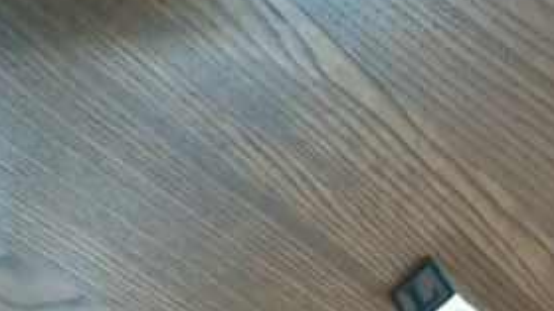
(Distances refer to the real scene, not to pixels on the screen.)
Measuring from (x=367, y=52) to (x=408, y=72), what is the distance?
0.022m

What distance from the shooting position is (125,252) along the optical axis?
11.58 inches

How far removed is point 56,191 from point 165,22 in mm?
87

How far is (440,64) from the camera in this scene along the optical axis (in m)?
0.286

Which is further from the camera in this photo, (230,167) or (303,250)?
(303,250)

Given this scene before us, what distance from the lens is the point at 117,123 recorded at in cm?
26.7

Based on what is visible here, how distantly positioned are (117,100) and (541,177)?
0.687ft

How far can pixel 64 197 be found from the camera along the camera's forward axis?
0.907ft

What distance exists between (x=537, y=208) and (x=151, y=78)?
20.6 cm

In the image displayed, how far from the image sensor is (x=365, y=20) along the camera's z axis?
0.270 metres

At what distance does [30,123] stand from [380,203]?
16.2 centimetres

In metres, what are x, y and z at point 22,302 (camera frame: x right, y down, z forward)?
(-0.115, 0.066, 0.295)

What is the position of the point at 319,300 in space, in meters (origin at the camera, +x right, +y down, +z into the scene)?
(0.021, 0.072, 0.329)

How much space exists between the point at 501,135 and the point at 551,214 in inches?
2.32

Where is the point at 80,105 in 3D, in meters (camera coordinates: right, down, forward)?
(-0.080, -0.020, 0.260)

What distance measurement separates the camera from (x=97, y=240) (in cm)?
28.9

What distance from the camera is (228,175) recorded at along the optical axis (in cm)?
28.8

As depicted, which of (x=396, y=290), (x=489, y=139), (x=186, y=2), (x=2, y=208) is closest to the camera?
(x=186, y=2)

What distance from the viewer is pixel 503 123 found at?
1.005 ft

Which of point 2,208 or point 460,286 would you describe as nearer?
point 2,208

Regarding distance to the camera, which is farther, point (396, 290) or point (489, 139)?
point (396, 290)

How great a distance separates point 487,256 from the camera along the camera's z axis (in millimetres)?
339

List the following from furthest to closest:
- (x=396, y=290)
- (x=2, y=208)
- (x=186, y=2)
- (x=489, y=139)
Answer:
(x=396, y=290), (x=489, y=139), (x=2, y=208), (x=186, y=2)
